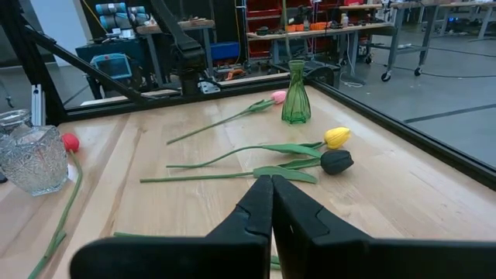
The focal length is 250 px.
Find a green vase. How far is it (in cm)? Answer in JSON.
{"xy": [297, 113], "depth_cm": 53.9}
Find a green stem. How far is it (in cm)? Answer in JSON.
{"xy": [59, 235], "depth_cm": 31.3}
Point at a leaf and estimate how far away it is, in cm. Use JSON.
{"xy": [291, 148], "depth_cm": 41.9}
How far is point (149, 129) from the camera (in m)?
0.588
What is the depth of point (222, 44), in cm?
426.4
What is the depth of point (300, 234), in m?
0.065
